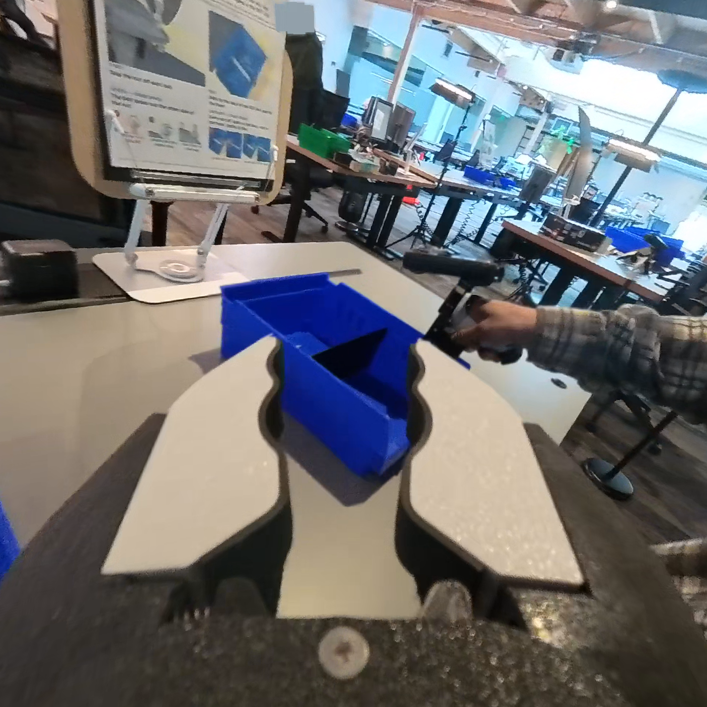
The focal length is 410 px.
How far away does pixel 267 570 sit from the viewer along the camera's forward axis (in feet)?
0.238

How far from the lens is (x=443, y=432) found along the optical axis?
0.291 feet

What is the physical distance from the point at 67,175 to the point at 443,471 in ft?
4.144

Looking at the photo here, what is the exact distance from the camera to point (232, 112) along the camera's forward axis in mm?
617

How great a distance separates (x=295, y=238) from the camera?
3371mm

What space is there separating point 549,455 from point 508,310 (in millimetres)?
463

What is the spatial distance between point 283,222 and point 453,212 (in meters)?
1.946

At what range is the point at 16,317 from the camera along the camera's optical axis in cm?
49.5

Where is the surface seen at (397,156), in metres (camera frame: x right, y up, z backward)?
(0.399, 1.784, -3.823)

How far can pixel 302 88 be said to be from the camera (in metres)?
3.579

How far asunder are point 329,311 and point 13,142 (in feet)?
2.919

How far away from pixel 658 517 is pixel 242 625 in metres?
2.383

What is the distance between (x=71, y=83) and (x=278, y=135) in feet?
1.022

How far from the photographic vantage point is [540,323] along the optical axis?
500 mm

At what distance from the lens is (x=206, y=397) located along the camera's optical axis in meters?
0.096

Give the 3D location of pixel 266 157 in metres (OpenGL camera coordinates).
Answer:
(-0.145, 0.324, -0.695)

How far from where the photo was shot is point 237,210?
3.525m

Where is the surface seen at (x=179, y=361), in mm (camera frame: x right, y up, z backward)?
(-228, -13, -527)

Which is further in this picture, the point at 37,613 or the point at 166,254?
the point at 166,254
